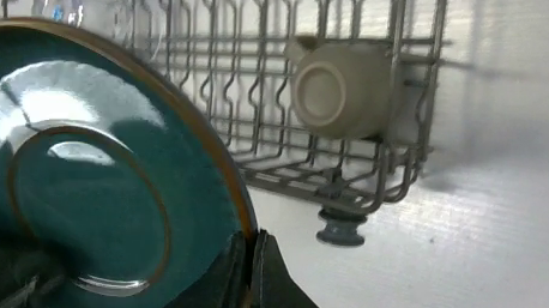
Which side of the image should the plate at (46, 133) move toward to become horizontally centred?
Right
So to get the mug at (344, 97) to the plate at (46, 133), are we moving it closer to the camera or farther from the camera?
Closer
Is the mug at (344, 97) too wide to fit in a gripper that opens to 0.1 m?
No
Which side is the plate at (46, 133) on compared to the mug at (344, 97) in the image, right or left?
Left
